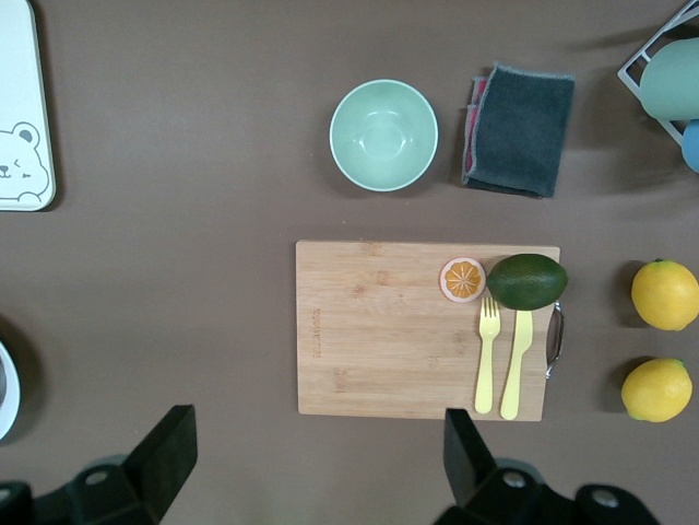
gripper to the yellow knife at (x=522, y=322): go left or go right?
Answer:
Right.
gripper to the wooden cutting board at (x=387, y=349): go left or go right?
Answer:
Right.
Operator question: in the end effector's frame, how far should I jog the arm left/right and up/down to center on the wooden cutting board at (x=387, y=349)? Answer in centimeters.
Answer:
6.1cm to the right, 9.9cm down.
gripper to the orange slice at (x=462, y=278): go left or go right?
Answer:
Right.
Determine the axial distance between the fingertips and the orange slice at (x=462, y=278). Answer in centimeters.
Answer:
About 37.2cm.
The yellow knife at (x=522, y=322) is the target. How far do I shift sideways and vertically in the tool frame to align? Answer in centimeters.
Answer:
23.3cm to the right, 5.8cm down.
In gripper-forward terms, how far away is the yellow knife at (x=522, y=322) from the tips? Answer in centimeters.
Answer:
About 37.2cm.
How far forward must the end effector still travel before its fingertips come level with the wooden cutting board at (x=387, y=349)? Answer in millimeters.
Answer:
About 389mm.
